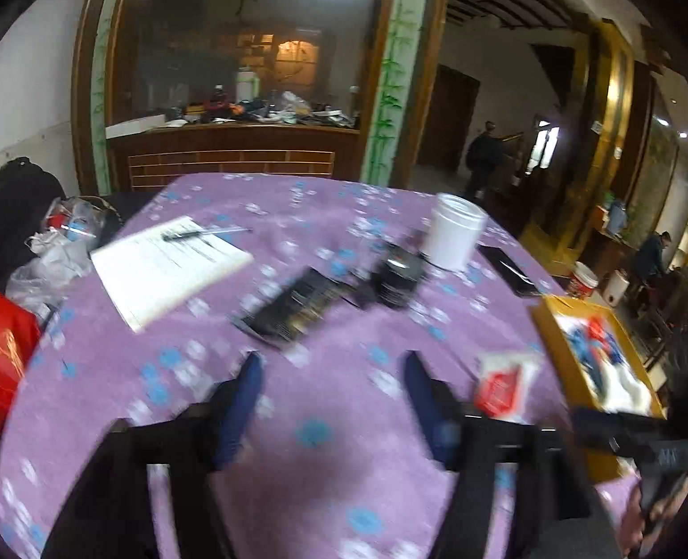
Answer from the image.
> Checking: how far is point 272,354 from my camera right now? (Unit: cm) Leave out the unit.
25.3
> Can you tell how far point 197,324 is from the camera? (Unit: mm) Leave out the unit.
261
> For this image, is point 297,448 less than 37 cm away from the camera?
yep
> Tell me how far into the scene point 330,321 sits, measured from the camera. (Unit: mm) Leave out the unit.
302
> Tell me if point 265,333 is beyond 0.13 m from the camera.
yep
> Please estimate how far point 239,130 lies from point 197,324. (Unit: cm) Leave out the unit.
99.1
